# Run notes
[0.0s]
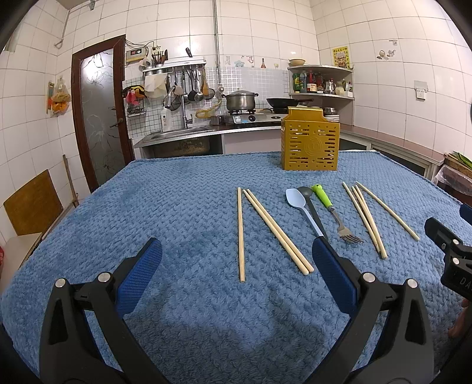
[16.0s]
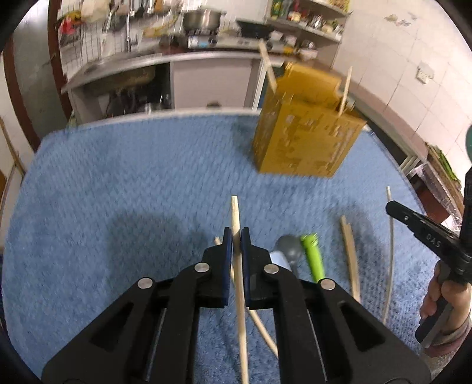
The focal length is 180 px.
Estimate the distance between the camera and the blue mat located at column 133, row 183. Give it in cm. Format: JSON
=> {"answer_cm": 24.5}
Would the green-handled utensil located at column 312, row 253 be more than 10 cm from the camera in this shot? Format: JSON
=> {"answer": true}
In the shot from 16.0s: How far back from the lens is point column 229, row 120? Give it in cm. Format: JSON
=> {"answer_cm": 37.5}
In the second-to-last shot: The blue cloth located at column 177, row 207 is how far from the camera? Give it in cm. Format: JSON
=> {"answer_cm": 32.7}
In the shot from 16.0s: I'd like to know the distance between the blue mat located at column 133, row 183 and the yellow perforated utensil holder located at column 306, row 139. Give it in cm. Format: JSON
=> {"answer_cm": 26.6}
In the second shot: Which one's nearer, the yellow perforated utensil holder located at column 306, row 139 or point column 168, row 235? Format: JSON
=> {"answer": "point column 168, row 235"}
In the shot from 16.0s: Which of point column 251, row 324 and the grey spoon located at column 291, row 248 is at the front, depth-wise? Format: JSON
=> {"answer": "point column 251, row 324"}
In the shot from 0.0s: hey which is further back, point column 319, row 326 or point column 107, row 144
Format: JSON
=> {"answer": "point column 107, row 144"}
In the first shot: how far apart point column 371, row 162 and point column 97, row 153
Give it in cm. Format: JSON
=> {"answer_cm": 217.1}
